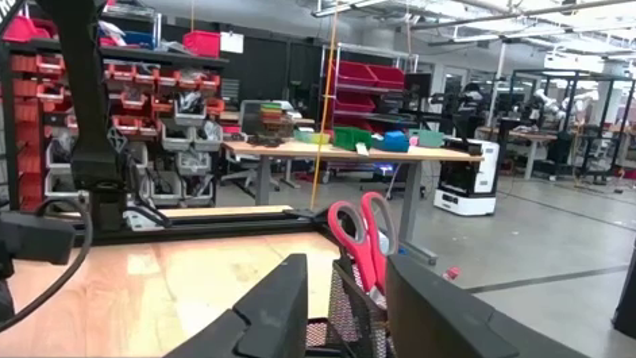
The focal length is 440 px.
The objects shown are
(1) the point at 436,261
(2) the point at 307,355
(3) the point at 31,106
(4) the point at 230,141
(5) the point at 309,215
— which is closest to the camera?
(2) the point at 307,355

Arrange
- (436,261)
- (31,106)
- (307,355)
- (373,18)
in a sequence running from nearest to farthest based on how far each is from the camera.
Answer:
1. (307,355)
2. (31,106)
3. (436,261)
4. (373,18)

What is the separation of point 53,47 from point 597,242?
4421 mm

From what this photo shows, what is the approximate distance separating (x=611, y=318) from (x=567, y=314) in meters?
0.257

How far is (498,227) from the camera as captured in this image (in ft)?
13.693

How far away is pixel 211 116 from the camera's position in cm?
234.4

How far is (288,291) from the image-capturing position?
81 mm

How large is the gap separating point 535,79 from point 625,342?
171.97 inches

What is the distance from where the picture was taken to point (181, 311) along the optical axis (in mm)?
491

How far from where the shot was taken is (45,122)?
2.131 metres

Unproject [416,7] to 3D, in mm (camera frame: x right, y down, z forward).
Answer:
(1257, -2196, 5694)

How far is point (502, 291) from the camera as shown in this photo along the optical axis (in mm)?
2786

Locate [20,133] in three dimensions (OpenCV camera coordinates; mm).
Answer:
(-1534, -237, 2182)

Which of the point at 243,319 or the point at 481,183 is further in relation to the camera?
the point at 481,183

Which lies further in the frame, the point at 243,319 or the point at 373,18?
the point at 373,18

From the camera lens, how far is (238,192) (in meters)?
4.411

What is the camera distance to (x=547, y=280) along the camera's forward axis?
302.5 centimetres

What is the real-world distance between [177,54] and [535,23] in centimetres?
521.1

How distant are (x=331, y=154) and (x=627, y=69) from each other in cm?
535.9

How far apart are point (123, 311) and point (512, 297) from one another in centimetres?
269.2

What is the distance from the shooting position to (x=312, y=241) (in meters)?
0.764

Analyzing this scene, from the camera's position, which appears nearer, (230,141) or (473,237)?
(230,141)

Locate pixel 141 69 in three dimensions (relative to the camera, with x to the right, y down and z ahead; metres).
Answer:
(-0.893, -0.550, 2.174)
